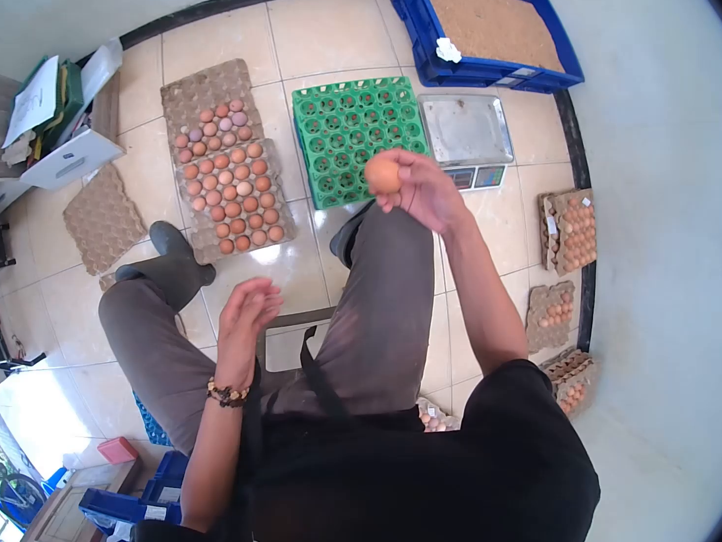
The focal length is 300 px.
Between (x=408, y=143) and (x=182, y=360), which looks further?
(x=408, y=143)

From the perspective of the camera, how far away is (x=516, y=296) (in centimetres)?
111.6

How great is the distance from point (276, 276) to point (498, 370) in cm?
72.0

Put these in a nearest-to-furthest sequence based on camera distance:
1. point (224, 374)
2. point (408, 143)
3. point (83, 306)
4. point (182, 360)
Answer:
point (224, 374), point (182, 360), point (408, 143), point (83, 306)

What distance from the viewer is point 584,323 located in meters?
1.191

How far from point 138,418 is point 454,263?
125.1cm

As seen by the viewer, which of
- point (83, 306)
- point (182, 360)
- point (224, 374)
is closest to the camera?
point (224, 374)

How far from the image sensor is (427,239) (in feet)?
1.489

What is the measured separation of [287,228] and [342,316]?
0.456m

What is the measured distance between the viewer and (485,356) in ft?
1.283

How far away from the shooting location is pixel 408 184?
0.392 meters

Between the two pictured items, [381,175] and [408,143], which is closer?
[381,175]

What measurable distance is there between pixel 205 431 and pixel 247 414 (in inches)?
3.11

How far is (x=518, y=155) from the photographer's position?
1.038 meters

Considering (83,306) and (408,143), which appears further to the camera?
(83,306)

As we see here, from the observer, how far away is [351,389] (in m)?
0.397

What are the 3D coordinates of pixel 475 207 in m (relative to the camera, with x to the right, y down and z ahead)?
(0.407, -0.218, 0.995)

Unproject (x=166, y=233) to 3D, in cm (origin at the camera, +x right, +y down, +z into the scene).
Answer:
(-58.2, -11.3, 76.8)

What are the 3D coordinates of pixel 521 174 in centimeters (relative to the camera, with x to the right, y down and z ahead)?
(64.8, -37.5, 103.2)

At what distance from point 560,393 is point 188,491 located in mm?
1333

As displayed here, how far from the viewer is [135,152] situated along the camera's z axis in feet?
2.419

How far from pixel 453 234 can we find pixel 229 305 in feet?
0.998

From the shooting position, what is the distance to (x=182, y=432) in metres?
0.353
